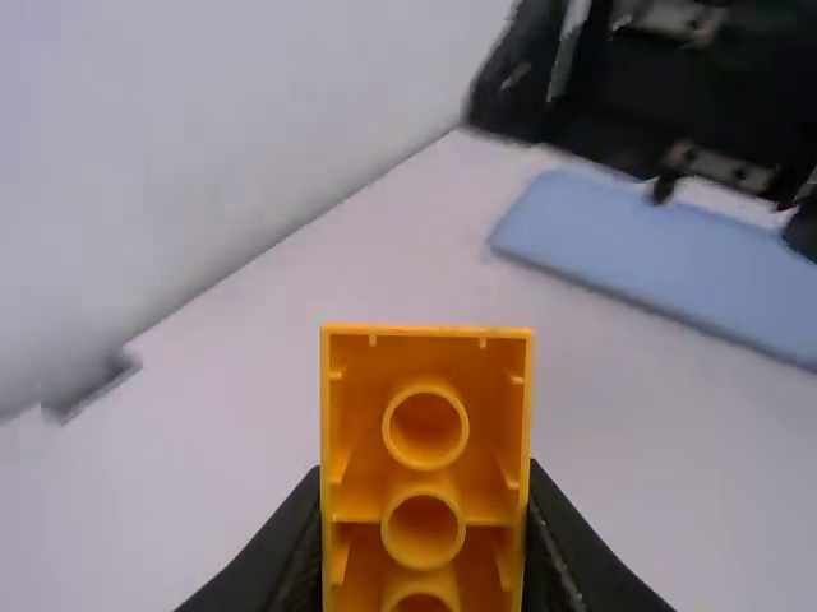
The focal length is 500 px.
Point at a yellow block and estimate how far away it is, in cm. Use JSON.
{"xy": [427, 404], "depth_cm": 7.7}
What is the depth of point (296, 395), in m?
0.378
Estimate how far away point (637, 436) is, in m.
0.386
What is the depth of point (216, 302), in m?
0.451
